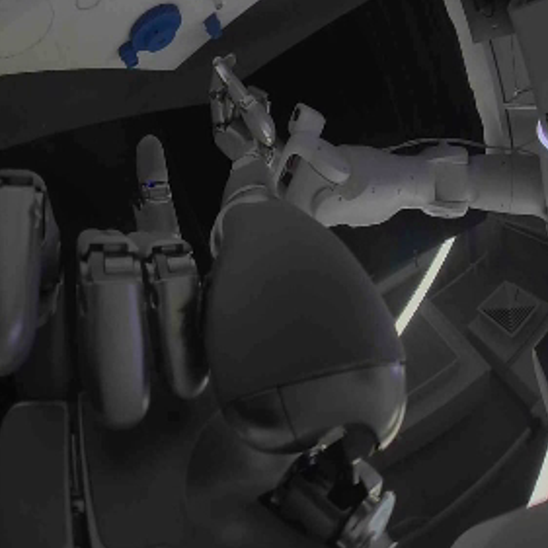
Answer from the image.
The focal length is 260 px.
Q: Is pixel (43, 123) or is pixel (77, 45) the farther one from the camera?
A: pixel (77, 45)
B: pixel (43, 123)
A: B
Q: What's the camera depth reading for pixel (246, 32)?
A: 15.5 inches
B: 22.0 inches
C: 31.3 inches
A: A
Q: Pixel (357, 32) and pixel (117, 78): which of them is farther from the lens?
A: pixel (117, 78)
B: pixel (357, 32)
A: B
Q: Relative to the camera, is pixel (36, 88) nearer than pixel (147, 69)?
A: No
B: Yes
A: B
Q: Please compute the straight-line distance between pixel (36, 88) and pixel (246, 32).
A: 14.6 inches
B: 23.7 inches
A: A
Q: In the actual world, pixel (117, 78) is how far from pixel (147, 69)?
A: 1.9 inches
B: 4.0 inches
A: A
